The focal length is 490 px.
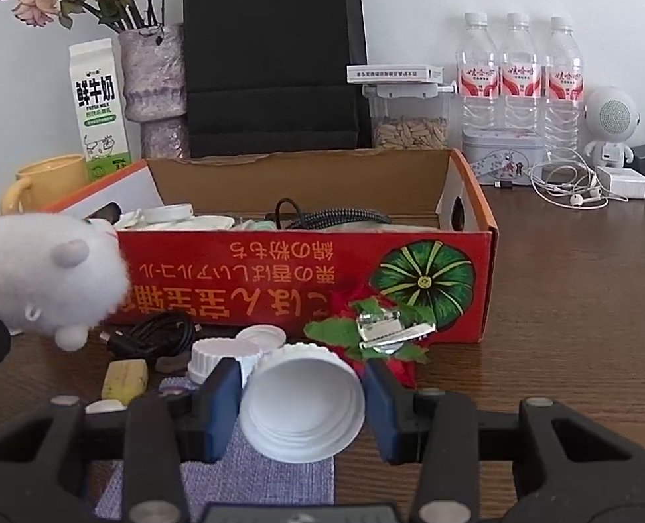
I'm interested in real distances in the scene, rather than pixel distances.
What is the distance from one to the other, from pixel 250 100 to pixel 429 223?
336mm

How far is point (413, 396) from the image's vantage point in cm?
10.2

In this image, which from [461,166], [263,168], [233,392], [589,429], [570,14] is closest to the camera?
[589,429]

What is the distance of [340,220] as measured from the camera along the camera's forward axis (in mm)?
342

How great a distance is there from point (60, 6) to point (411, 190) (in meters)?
0.593

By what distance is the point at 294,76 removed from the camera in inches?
24.72

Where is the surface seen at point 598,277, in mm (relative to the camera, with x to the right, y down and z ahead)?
(218, 13, 347)

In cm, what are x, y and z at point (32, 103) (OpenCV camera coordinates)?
(-61.5, -33.7, 88.0)

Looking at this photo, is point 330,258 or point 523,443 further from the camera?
point 330,258

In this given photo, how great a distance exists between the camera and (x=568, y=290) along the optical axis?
1.086ft

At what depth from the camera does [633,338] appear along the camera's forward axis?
0.267 meters

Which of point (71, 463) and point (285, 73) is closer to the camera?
point (71, 463)

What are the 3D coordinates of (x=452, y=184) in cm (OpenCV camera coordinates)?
(11.5, -6.7, 42.2)

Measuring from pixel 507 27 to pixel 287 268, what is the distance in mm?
552

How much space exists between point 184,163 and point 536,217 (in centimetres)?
37.1

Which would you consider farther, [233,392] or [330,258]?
[330,258]

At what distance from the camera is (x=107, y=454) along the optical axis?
0.086 meters

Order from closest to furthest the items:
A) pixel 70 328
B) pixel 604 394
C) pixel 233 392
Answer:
pixel 233 392 → pixel 70 328 → pixel 604 394

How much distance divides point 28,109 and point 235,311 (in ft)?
2.964

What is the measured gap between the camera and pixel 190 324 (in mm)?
288

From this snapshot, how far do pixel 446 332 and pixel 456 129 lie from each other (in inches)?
17.89

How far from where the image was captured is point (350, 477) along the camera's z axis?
0.193 meters

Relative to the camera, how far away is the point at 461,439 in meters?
0.078
